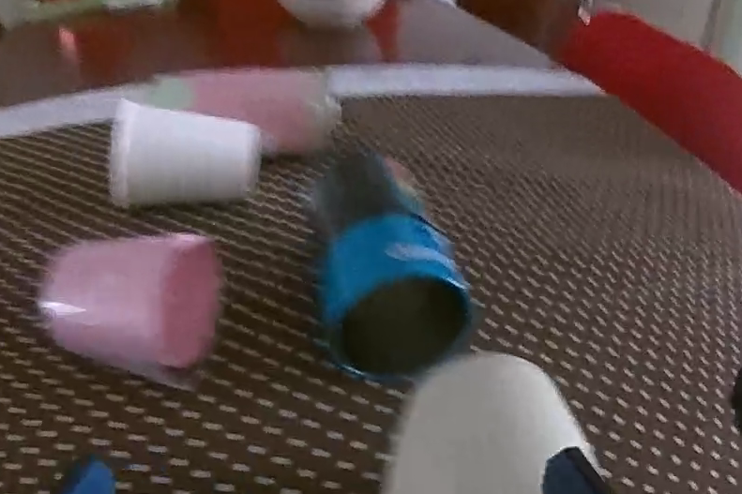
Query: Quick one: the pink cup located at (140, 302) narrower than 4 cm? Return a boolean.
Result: False
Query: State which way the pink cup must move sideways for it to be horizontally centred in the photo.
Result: Right.
